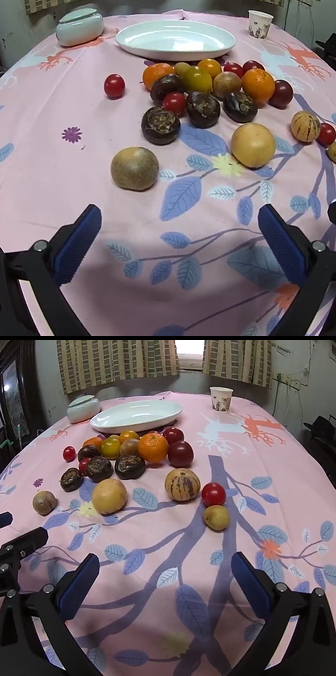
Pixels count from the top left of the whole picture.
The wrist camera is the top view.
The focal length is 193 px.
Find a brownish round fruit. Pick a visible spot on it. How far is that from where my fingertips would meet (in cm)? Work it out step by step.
Where the fingertips would meet: pixel (178, 200), depth ≈ 13.1 cm
Brownish round fruit: pixel (134, 168), depth ≈ 15.1 cm
Ahead = object depth - fingertip depth = 15.1 - 13.1 = 2.0 cm
Right of the fingertips ≈ -3.5 cm
Down from the fingertips ≈ -2.0 cm
Straight-line distance = sqrt(ahead^2 + right^2 + down^2) = sqrt(2.0^2 + (-3.5)^2 + (-2.0)^2) = 4.5 cm
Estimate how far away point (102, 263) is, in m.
0.119
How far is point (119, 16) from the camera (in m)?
0.560
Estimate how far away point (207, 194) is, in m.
0.163
